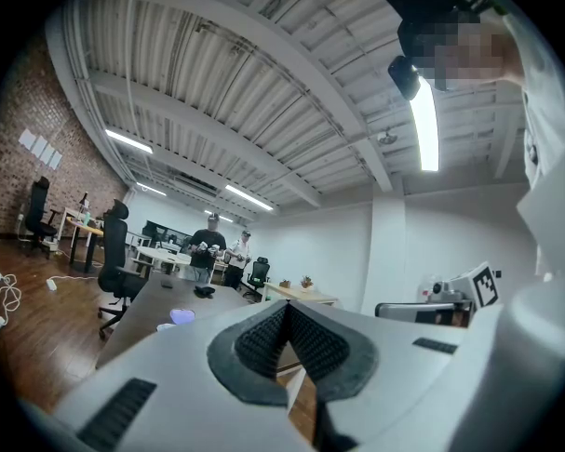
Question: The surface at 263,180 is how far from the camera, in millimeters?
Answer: about 3377 mm

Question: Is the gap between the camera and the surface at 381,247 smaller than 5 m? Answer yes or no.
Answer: yes

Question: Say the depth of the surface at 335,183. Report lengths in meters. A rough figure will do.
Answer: about 2.87 m

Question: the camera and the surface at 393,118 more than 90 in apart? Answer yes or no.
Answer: no

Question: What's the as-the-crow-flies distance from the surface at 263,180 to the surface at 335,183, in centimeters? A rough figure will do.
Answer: about 170 cm

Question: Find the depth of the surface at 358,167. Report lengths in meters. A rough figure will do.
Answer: about 2.25 m

